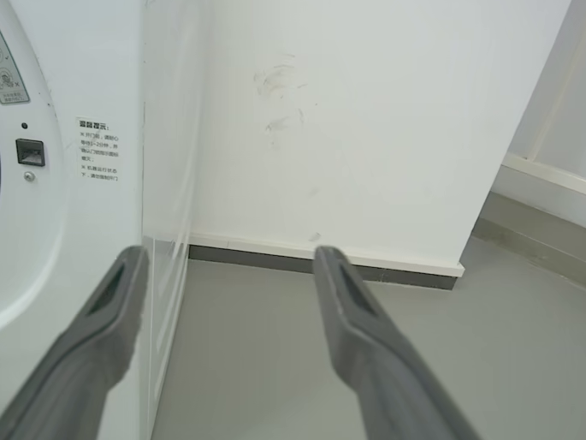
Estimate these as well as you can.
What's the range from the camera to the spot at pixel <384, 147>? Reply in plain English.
The spot at pixel <384, 147> appears at a camera distance of 973 millimeters.

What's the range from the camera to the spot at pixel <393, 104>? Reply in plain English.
The spot at pixel <393, 104> appears at a camera distance of 934 millimeters.

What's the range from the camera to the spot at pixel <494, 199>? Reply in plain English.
The spot at pixel <494, 199> appears at a camera distance of 1568 millimeters.

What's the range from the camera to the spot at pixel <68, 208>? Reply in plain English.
The spot at pixel <68, 208> appears at a camera distance of 331 millimeters.

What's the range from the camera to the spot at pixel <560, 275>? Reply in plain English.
The spot at pixel <560, 275> appears at a camera distance of 1355 millimeters.

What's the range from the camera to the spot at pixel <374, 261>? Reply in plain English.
The spot at pixel <374, 261> appears at a camera distance of 1091 millimeters.

